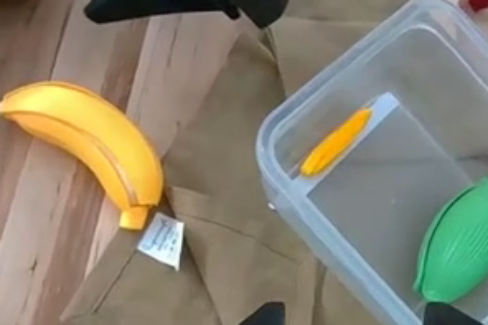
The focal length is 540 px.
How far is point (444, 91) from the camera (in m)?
0.360
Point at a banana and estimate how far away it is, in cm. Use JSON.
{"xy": [60, 111], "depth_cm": 27.7}
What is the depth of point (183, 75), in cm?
33.4
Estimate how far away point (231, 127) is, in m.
0.335
